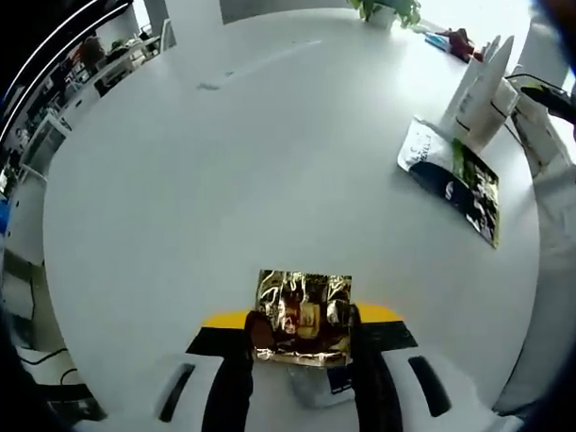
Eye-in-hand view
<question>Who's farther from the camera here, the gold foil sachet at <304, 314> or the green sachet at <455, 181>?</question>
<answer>The green sachet.</answer>
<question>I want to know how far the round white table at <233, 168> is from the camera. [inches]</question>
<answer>7.1 inches.</answer>
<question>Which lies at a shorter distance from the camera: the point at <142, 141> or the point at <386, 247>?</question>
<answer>The point at <386, 247>.</answer>
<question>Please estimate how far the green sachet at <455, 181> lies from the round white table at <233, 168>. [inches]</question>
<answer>9.0 inches.</answer>
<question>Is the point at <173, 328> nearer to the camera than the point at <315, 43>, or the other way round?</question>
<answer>The point at <173, 328>.</answer>
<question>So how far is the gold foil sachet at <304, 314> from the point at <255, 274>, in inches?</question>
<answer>2.0 inches.</answer>
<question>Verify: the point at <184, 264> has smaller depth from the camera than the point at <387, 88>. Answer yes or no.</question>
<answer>Yes.</answer>
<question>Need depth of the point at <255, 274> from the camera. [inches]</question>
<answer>5.5 inches.</answer>
